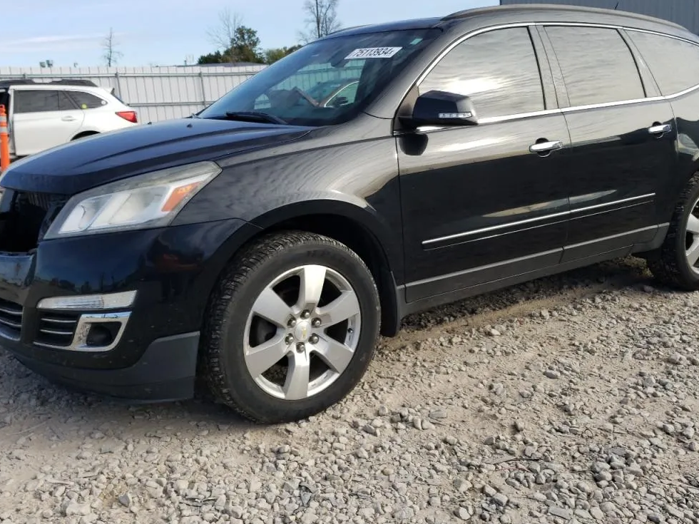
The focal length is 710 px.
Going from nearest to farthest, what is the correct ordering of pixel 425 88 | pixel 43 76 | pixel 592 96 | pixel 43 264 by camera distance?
pixel 43 264, pixel 425 88, pixel 592 96, pixel 43 76

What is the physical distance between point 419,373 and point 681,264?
2.02 metres

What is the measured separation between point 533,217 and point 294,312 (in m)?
1.44

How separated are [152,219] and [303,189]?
0.61 metres

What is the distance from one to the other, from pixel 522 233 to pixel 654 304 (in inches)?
52.0

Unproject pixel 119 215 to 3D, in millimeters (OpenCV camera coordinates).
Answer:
(-859, -174, 2673)

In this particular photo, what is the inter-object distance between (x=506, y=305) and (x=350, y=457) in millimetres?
1989

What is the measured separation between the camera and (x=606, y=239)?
4.05 metres

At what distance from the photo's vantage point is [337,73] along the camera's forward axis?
12.0 ft

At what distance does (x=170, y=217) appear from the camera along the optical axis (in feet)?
8.74

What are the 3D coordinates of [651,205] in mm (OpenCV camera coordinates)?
(1803, -337, 4193)

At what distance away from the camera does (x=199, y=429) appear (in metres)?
3.01

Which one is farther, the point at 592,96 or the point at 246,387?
the point at 592,96

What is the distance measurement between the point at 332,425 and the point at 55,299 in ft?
3.97

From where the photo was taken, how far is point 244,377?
2809 millimetres

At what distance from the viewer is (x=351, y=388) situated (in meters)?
3.13

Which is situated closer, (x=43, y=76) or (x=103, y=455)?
(x=103, y=455)

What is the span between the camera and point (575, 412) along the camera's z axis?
3.04 metres

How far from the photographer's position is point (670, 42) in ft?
14.7

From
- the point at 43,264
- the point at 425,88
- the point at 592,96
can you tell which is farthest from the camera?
the point at 592,96

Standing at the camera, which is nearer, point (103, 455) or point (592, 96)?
point (103, 455)

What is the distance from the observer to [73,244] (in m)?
2.67

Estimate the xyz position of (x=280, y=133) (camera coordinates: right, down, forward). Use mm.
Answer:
(-298, -558, 3077)
